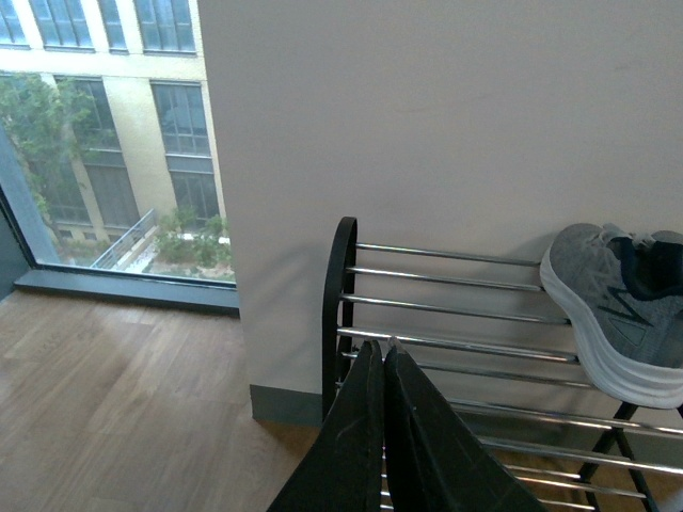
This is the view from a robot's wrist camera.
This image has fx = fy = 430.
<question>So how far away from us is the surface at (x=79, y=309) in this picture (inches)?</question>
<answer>46.1 inches.</answer>
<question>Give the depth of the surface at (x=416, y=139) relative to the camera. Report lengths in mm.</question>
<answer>516 millimetres.</answer>
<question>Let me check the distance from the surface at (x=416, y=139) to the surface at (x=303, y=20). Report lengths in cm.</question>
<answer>18.3 centimetres.</answer>
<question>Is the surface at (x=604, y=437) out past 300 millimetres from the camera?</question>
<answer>Yes.</answer>
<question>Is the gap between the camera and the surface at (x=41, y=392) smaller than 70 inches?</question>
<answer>Yes.</answer>
